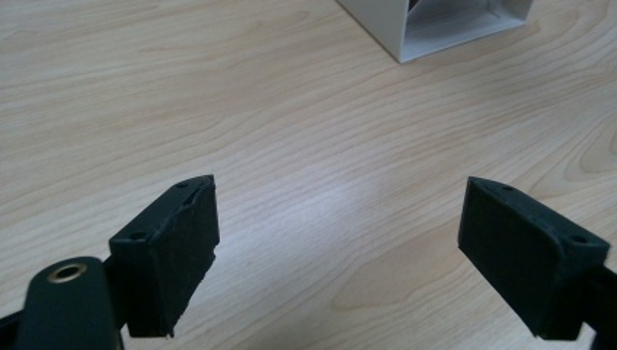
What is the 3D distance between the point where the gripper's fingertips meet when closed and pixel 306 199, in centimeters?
6.1

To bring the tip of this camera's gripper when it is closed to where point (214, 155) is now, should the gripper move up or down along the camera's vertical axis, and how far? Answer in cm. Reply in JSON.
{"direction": "up", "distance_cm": 1.9}

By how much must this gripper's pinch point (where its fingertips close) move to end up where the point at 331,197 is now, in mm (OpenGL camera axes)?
(3, -5, -61)

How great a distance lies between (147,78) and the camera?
22.3 cm

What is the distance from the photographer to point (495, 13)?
0.281 m

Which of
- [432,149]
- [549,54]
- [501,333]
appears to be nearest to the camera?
[501,333]

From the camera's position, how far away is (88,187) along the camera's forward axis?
0.173 metres

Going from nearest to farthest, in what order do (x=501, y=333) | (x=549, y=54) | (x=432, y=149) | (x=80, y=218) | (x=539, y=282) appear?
(x=539, y=282), (x=501, y=333), (x=80, y=218), (x=432, y=149), (x=549, y=54)

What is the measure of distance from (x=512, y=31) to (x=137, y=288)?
1.090 ft

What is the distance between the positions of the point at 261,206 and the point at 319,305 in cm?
5.9

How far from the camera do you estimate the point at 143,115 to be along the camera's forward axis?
20.2 centimetres

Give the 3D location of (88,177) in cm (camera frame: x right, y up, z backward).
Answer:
(-12.4, -0.1, -17.6)

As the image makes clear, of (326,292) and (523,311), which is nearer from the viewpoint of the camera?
(523,311)

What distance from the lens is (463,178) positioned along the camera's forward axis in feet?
0.608

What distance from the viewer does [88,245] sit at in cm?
15.5

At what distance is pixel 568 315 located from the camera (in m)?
0.064

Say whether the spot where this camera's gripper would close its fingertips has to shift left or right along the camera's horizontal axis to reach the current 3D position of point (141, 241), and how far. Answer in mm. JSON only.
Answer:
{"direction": "left", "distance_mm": 43}

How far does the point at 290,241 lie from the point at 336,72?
5.33 inches

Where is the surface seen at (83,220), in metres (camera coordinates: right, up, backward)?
(-0.116, -0.023, -0.162)

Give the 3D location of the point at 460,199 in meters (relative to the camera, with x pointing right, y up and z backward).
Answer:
(0.085, -0.013, -0.177)

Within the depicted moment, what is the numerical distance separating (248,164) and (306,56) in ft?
0.354

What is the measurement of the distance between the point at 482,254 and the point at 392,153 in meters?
0.114

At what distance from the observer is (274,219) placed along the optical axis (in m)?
0.166

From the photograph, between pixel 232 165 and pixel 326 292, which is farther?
pixel 232 165

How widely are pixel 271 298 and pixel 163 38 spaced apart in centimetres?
21.8

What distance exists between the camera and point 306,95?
8.59 inches
